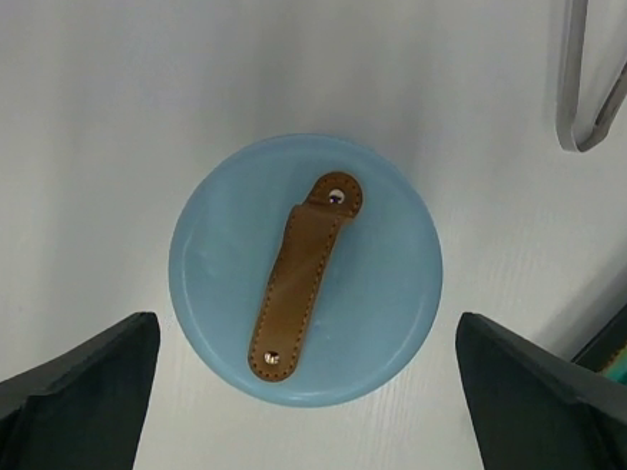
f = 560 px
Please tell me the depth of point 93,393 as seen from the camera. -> Roughly 11 centimetres from the viewpoint.
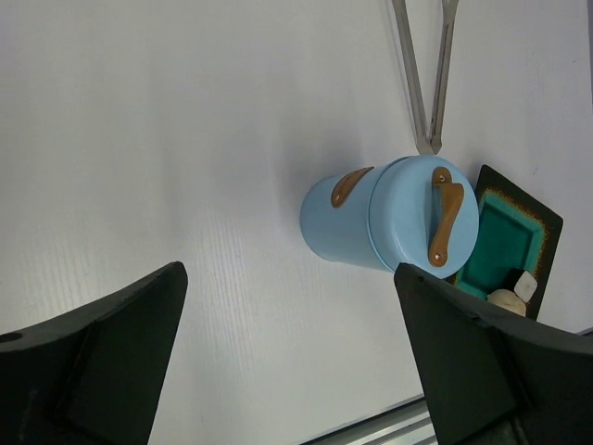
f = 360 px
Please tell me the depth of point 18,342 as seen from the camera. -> Roughly 7 centimetres from the viewpoint.
